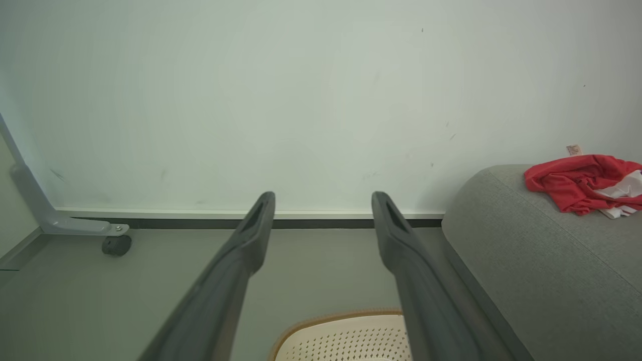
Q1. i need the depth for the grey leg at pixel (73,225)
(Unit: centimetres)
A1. Looks like 57 centimetres.

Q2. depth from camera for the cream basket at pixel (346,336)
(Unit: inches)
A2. Depth: 18 inches.

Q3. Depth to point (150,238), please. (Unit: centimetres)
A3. It's about 67 centimetres away.

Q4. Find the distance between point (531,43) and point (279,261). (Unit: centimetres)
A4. 87 centimetres

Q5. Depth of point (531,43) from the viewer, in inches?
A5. 23 inches, roughly.

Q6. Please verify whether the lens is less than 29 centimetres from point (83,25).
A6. No.

